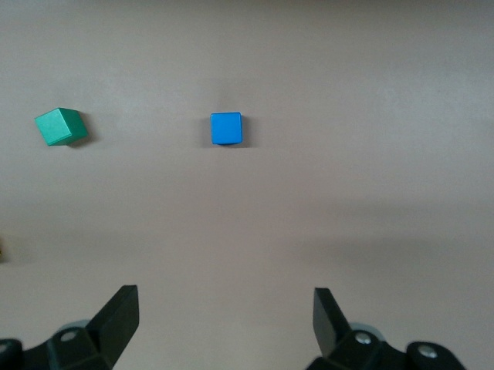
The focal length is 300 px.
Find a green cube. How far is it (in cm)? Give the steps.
Position in the image: (62, 126)
Edges: (42, 136), (81, 118)
Size in pixels = √((81 − 42)² + (136 − 118)²) = 43 px
Real size ≈ 6.9 cm
Distance = focal length × real size / size in pixels = 300 × 6.9 / 43 = 48.1 cm
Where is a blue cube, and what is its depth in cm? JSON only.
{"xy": [227, 127], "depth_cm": 47.1}
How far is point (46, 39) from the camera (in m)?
0.52
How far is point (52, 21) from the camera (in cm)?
51.6
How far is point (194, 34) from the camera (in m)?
0.51
